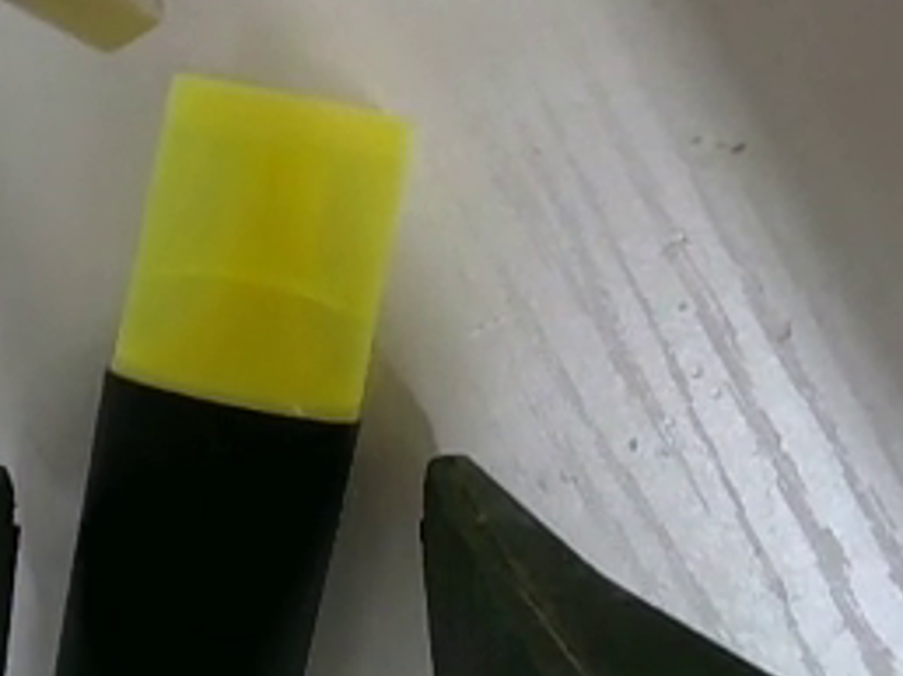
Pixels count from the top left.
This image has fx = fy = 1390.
Operator: To pick up the yellow cap, how wide is it across (cm)?
Robot: 2.6cm
